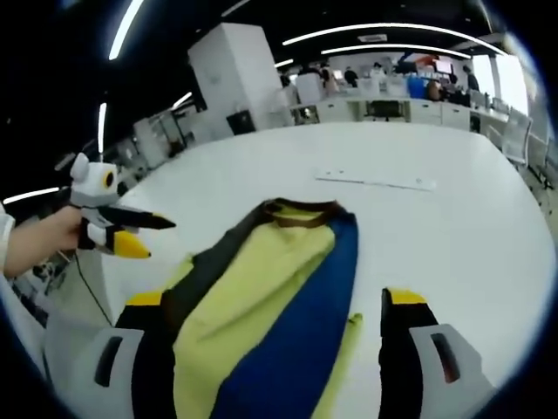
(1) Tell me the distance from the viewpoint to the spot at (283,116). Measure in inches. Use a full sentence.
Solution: The spot at (283,116) lies at roughly 119.5 inches from the camera.
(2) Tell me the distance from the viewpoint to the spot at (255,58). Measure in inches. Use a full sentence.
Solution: The spot at (255,58) lies at roughly 91.7 inches from the camera.
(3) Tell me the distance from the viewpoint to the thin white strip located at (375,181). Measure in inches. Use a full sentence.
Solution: The thin white strip located at (375,181) lies at roughly 14.7 inches from the camera.
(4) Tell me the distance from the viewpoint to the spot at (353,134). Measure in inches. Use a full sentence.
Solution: The spot at (353,134) lies at roughly 26.2 inches from the camera.
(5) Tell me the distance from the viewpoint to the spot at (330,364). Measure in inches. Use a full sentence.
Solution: The spot at (330,364) lies at roughly 5.2 inches from the camera.
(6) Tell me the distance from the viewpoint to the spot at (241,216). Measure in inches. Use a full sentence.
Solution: The spot at (241,216) lies at roughly 16.4 inches from the camera.
